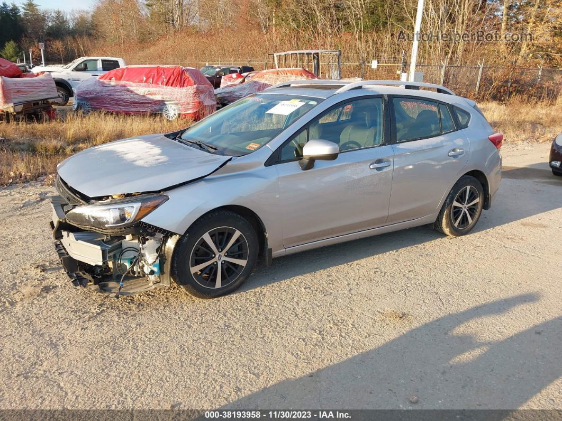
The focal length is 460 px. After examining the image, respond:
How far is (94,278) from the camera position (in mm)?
3619

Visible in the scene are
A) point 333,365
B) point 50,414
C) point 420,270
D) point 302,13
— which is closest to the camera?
point 50,414

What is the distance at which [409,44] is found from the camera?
80.8 ft

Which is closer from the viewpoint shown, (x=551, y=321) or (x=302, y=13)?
(x=551, y=321)

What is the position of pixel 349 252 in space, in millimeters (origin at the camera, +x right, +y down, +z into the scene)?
(719, 442, 4879)

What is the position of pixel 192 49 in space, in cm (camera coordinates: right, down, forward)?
(-763, -1393, 3997)

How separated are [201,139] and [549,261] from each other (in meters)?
3.74

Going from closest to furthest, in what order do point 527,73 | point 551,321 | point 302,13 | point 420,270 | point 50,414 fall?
point 50,414 < point 551,321 < point 420,270 < point 527,73 < point 302,13

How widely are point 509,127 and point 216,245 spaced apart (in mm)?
13328

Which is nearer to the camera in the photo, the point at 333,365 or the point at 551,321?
the point at 333,365

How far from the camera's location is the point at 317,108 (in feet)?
13.7

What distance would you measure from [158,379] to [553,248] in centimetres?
443

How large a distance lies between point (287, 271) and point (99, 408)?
2159 millimetres

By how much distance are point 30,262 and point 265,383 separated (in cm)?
278

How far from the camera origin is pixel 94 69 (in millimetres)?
18141

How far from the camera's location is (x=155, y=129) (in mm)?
11016

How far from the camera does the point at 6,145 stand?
8.96 meters

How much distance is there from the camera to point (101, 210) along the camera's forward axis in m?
3.35

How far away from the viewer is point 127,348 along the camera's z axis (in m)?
3.13

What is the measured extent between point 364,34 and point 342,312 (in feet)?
87.1

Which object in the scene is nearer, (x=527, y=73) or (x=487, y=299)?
(x=487, y=299)

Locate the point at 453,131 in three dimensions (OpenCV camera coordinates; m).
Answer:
(1.91, -0.88, 5.10)

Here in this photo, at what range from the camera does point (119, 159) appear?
3.96 m
